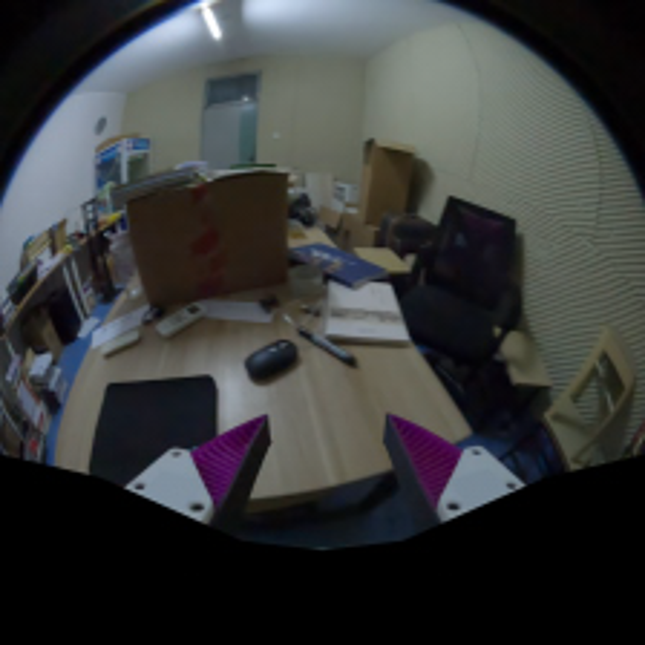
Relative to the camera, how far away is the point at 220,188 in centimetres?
47.9

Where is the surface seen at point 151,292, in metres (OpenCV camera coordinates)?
(-0.454, -0.078, 0.549)

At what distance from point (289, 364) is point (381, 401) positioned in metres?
0.175

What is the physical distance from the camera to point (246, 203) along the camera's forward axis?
0.524 metres

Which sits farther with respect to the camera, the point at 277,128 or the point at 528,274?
the point at 277,128

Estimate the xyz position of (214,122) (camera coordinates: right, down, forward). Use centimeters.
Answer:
(-162.7, -299.1, 256.9)

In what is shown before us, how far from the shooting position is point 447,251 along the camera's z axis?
1252mm

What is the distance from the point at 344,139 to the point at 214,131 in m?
2.010

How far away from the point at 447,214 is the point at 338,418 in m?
1.335

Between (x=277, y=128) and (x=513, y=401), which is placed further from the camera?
(x=277, y=128)

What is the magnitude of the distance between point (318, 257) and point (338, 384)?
47.8 centimetres

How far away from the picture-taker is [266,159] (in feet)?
10.306

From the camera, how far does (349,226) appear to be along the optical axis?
2.486 m

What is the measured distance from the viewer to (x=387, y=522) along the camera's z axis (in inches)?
28.28

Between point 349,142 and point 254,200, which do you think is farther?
point 349,142

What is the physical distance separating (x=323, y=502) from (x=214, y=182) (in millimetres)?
1106

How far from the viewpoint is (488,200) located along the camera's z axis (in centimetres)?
123.4

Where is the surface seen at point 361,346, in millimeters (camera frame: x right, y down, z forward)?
(78, 51, 505)

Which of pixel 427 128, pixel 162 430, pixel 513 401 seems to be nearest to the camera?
pixel 162 430

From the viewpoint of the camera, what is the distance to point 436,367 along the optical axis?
1348mm

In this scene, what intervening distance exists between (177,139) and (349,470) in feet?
14.286

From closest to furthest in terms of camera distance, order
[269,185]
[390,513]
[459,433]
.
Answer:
1. [459,433]
2. [269,185]
3. [390,513]

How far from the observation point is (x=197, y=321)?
54.7 centimetres
